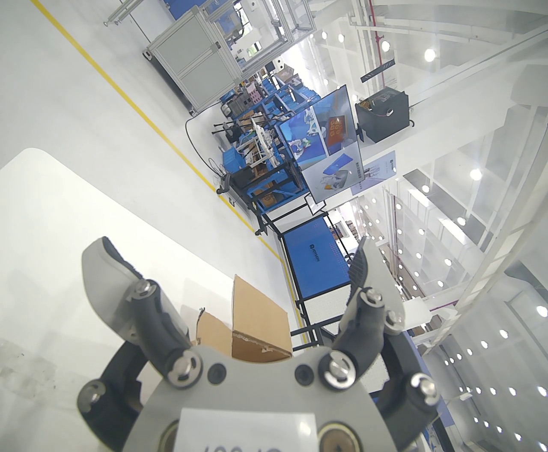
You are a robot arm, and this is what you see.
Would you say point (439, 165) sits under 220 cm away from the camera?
No.
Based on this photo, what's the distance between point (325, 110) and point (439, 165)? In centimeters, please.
355.1 cm.
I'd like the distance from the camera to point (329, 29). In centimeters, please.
434.0 cm.
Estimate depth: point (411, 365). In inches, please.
2.8 in.
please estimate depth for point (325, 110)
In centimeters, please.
227.1 cm.
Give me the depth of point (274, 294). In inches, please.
108.7 in.
